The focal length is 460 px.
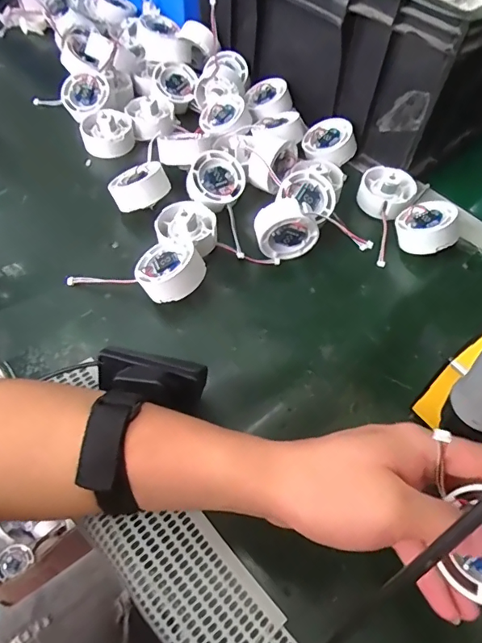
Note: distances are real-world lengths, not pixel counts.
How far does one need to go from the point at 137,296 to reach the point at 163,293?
38 mm

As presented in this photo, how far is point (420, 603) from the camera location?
0.271m

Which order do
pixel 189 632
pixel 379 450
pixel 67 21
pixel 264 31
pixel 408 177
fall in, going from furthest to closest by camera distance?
1. pixel 67 21
2. pixel 264 31
3. pixel 408 177
4. pixel 189 632
5. pixel 379 450

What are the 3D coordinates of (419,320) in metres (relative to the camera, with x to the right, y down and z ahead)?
(0.152, -0.001, 0.392)

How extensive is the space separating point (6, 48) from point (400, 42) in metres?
0.557

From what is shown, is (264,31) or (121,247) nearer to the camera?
(121,247)

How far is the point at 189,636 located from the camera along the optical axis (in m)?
0.262

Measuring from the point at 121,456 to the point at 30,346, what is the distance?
0.159 metres

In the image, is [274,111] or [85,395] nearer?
[85,395]

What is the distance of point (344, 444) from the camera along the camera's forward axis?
23.1 cm

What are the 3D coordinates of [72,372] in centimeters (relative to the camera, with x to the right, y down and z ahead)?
(-11.9, 3.6, 32.9)

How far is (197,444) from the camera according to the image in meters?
0.249

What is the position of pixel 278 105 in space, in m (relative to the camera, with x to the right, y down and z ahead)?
(0.042, -0.245, 0.520)

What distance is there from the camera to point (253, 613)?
269 mm

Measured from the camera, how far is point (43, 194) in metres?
0.471

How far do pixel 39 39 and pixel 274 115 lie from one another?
39.9 centimetres

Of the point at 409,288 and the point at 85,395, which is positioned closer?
the point at 85,395

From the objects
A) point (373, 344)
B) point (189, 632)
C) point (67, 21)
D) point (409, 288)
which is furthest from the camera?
point (67, 21)

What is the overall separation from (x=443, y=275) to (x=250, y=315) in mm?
185

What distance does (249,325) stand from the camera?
1.269 ft

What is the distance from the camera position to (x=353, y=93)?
0.474 m

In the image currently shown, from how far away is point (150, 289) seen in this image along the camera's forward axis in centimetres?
37.3

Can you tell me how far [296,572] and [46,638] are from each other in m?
0.289
